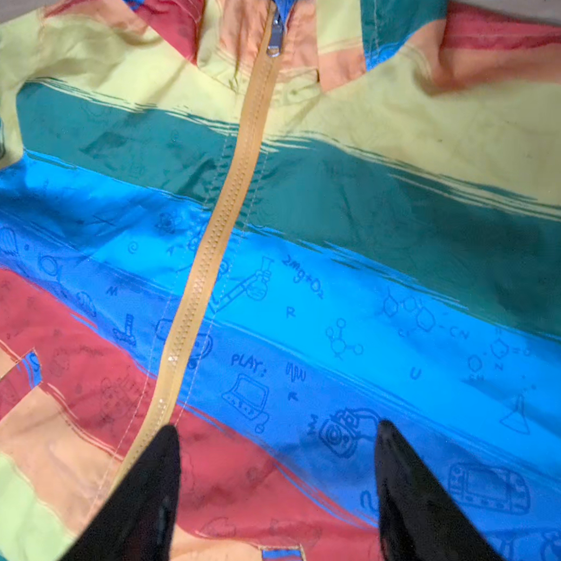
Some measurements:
### how much up/down does the arm need to go, in the tool frame, to face the slider seen at (273,34) straight on
Give it in centimetres. No need to be exact.
up 9

### what is distance of the slider seen at (273,34) to the camera
Give it in centimetres. No need to be exact.
23

